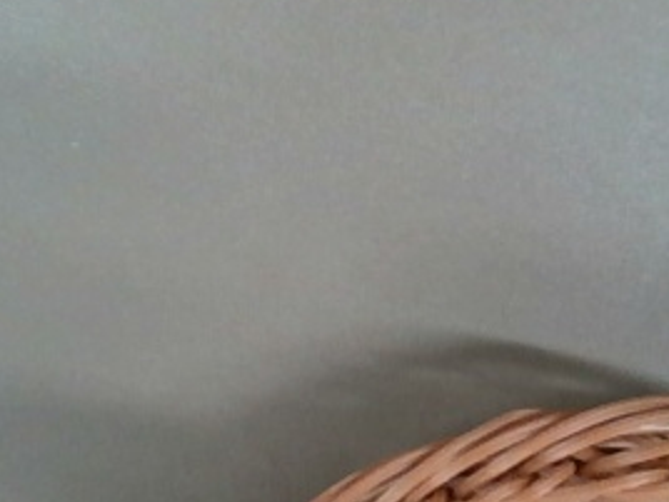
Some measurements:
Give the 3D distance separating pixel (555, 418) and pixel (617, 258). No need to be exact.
7 centimetres
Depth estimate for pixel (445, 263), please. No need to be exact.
24 centimetres
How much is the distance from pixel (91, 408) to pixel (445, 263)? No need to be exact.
10 centimetres
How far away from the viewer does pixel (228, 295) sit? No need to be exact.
24 centimetres
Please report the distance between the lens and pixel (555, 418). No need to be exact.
18 centimetres
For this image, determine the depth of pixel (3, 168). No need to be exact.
24 centimetres
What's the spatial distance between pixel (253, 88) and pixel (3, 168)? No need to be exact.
6 centimetres
